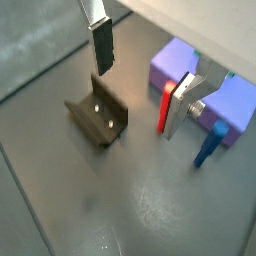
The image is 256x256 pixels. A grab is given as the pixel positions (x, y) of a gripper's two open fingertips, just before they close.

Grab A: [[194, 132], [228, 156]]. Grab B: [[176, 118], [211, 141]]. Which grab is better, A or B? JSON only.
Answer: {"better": "A", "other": "finger_hits_object"}

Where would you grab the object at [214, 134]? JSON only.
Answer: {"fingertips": [[201, 130], [223, 151]]}

